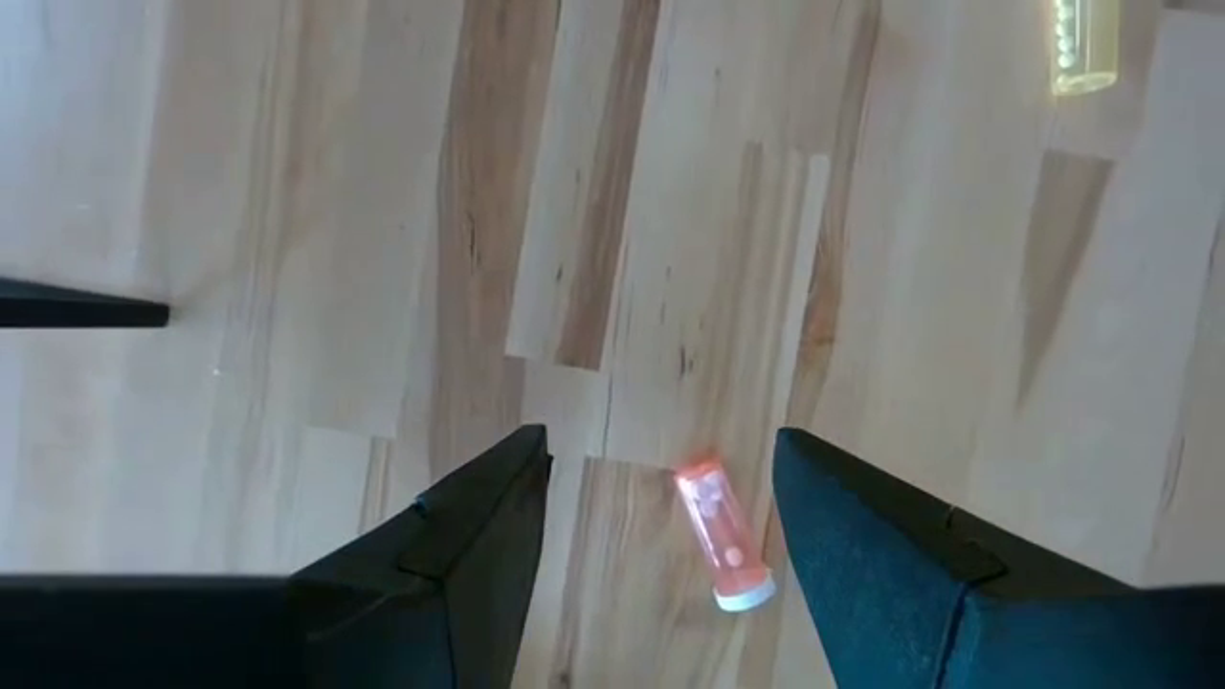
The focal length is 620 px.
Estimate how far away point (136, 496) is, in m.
0.29
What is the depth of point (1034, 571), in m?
0.06
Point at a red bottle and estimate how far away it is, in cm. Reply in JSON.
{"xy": [720, 538], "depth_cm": 28.7}
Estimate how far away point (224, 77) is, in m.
0.28
